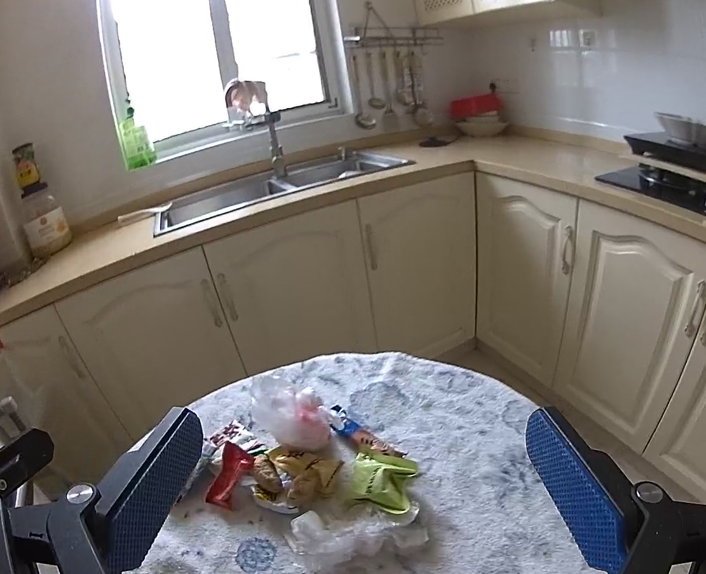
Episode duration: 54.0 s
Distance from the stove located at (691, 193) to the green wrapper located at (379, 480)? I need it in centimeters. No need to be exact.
94 cm
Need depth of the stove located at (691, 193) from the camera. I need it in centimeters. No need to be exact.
65 cm
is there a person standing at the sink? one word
No
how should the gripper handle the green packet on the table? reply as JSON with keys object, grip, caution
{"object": "green packet", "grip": "light pinch across the middle", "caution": "avoid crushing it or snagging the clear plastic next to it"}
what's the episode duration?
54.0 s
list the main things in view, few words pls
snack packets, plastic bags, covered table, sink, faucet, cabinets, window, hanging utensils, stove
